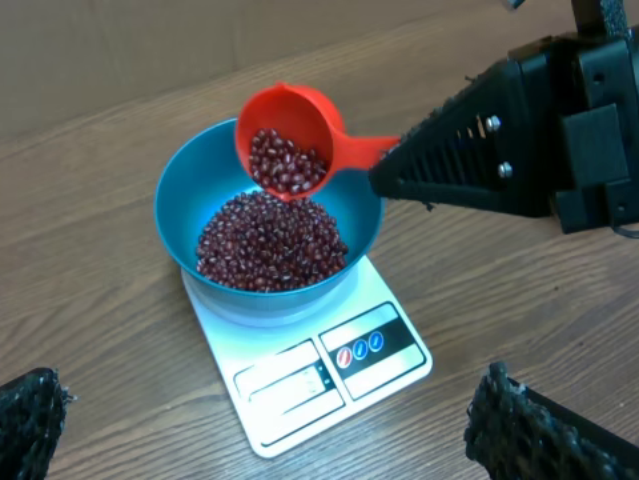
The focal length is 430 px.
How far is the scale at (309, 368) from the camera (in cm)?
34.1
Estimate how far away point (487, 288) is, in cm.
38.2
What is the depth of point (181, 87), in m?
0.55
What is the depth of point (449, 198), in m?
0.20
